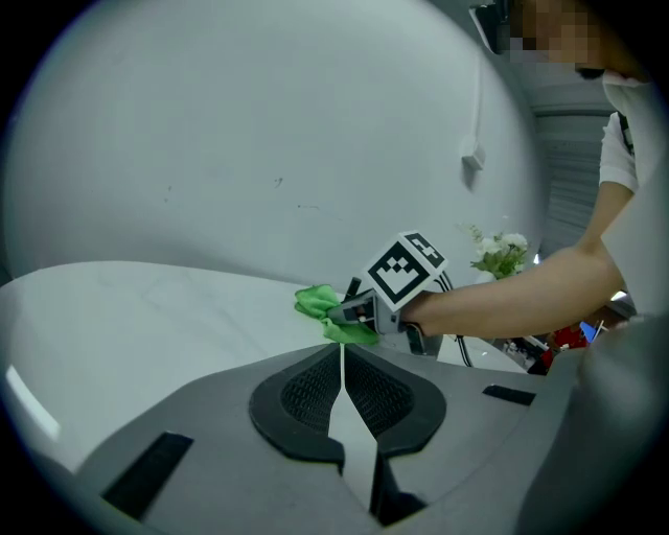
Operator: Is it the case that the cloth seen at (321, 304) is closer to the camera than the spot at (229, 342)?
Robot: No
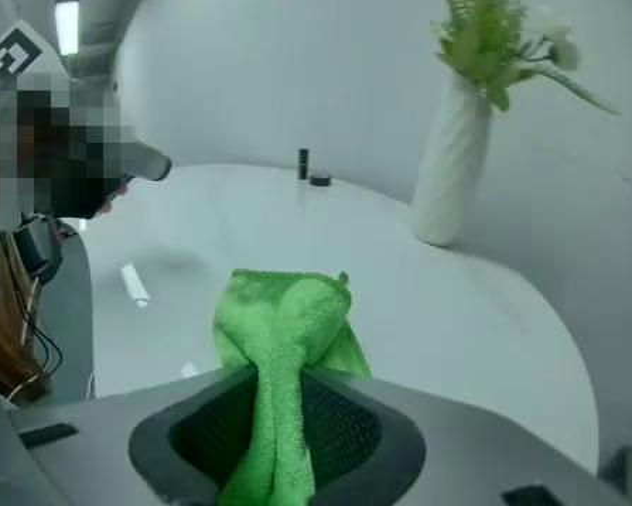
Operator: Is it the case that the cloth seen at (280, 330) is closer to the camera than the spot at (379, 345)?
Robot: Yes
